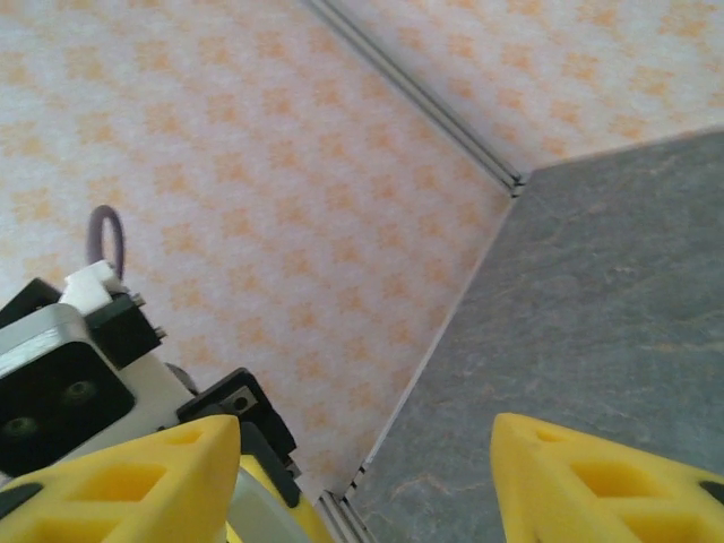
The point at (541, 25) is at a depth of 598 mm.
The distance between the lens and the point at (301, 24) is 772 mm.
The estimated distance from the point at (541, 25) to the point at (375, 412) is 702 mm.
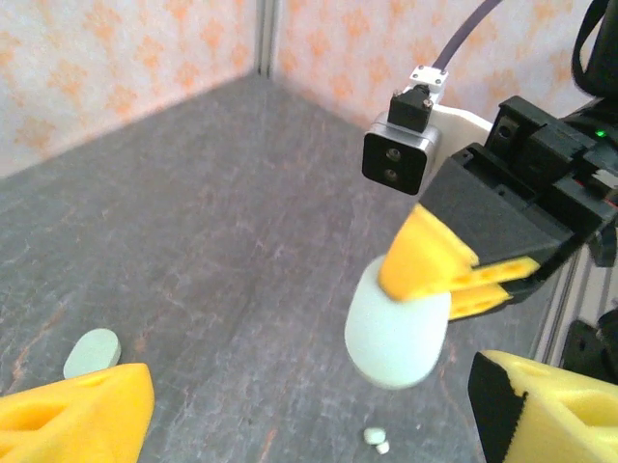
The point at (46, 238) is at a depth of 480 mm.
The distance between the lens and the point at (59, 433) is 60 mm.
The estimated distance from the point at (29, 297) to the point at (20, 33) is 336 mm.
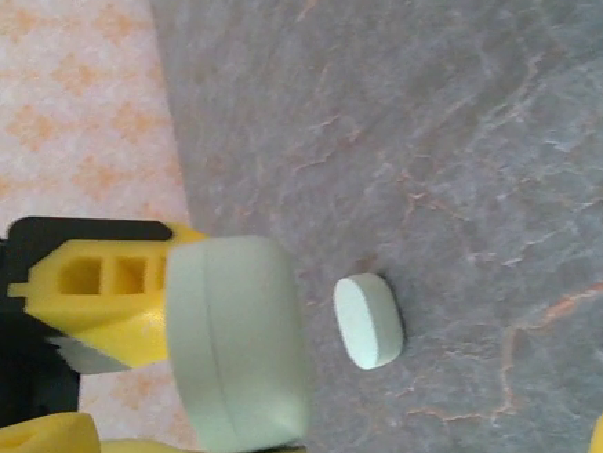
The point at (218, 261) is at a depth of 109 mm.
The distance between the lens and the point at (145, 431) is 734 mm.
The estimated distance from the point at (171, 287) to the point at (471, 113) is 199 mm.
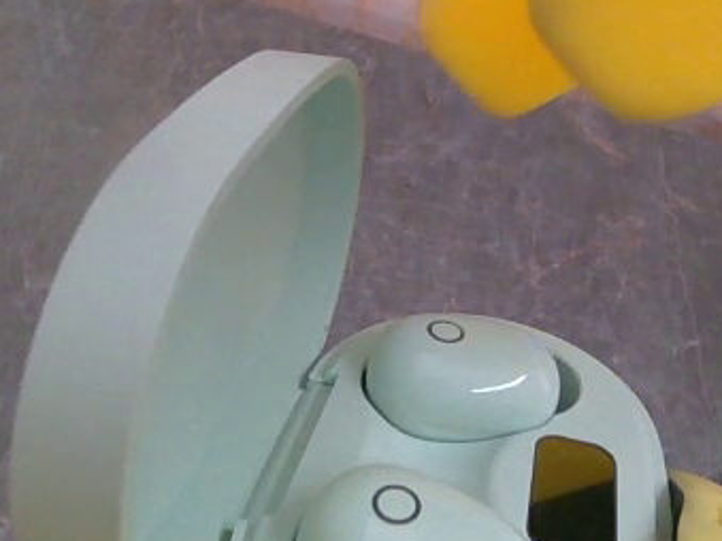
The point at (493, 412) is at a depth of 86 mm.
The distance between the lens and the point at (18, 64) is 646 mm.
The estimated distance from the point at (493, 412) to the point at (18, 64) is 645 mm.
